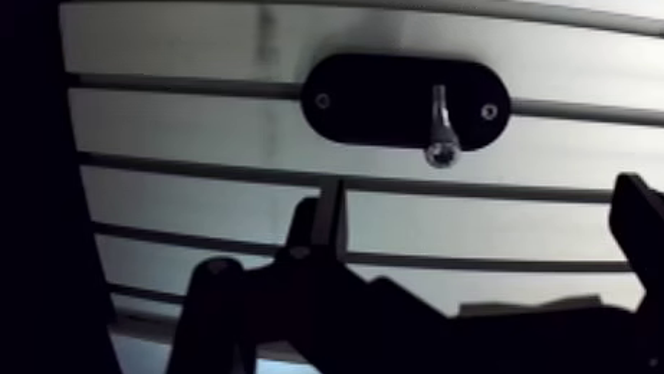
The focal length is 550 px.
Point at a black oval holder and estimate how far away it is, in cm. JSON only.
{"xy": [397, 101], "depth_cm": 26.7}
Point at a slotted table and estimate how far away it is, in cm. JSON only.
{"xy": [210, 40], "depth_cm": 27.3}
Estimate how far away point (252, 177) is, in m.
0.305
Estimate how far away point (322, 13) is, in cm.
26.6
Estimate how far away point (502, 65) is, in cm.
27.3
